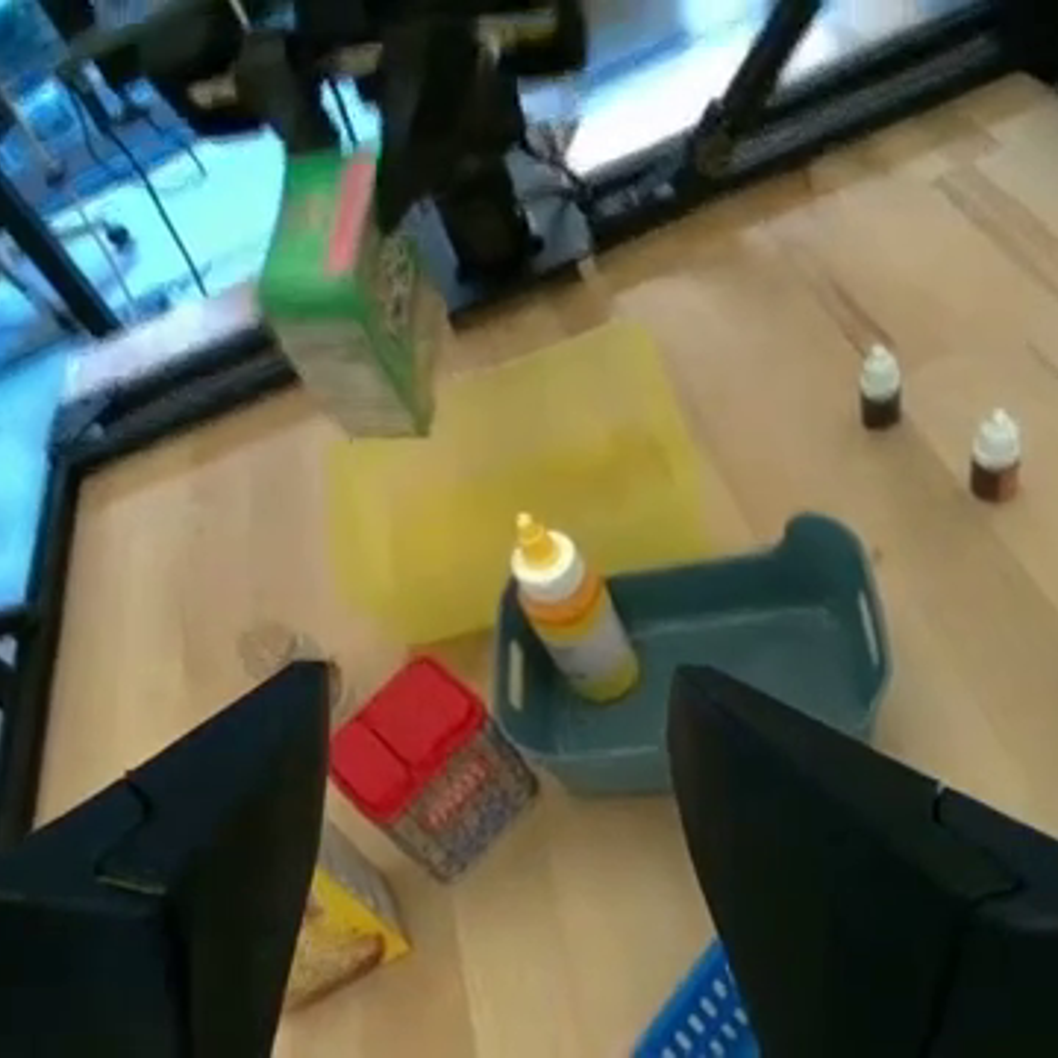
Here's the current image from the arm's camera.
In reality, the red-lidded jar is 0.060 meters wide.
The distance between the lens and the red-lidded jar is 0.376 meters.
When the teal tray and the bright blue slotted basket are compared by distance to the camera, the closer is the bright blue slotted basket.
The straight-line distance between the bright blue slotted basket near (703, 1003) and the teal tray near (768, 615) is 0.185 meters.
